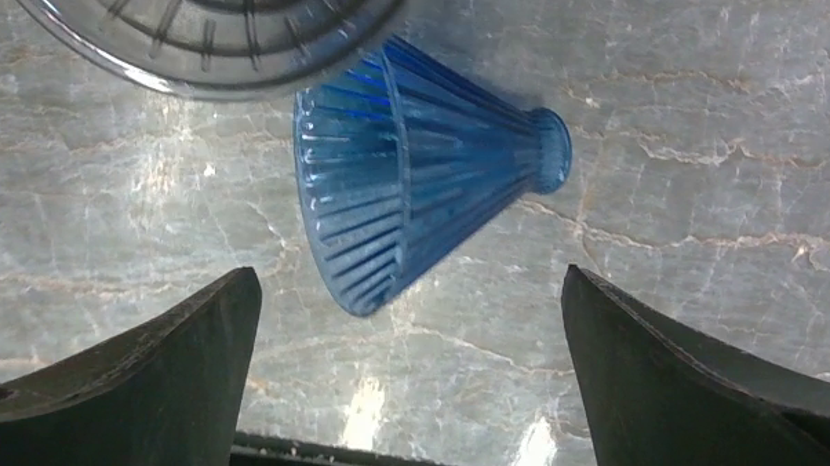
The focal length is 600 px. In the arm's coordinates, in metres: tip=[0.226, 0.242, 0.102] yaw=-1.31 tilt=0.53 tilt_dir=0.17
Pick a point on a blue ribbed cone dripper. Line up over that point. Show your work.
Blue ribbed cone dripper: at (422, 153)
Going straight down, the gripper lands at: (400, 188)
Offset right in the picture ≈ 0.005 m
Offset up in the picture ≈ 0.027 m
Picture right, in the arm's axes = (cos(yaw), sin(yaw)) = (cos(-1.31), sin(-1.31)) = (0.258, -0.966)
Picture up, in the arm's axes = (-sin(yaw), cos(yaw)) = (0.966, 0.258)
Move = offset right × picture right + offset up × picture up = 0.005 × (0.258, -0.966) + 0.027 × (0.966, 0.258) = (0.027, 0.002) m
Goal = tip + move = (0.226, 0.242) + (0.027, 0.002) = (0.253, 0.244) m
Distance to move = √(0.027² + 0.002²) = 0.027 m
Lined up already (within 0.02 m)? 0.027 ≥ 0.02, so no
